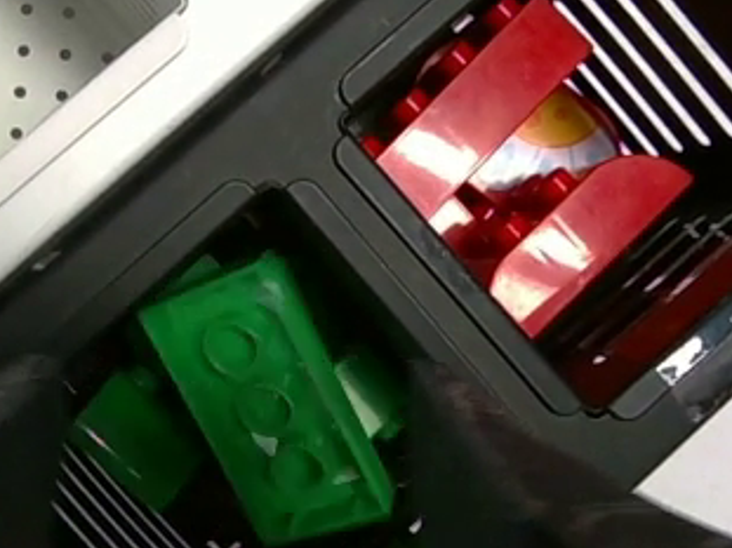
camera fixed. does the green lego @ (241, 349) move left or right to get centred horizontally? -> Right
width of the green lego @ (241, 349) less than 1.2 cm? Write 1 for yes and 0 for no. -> 0
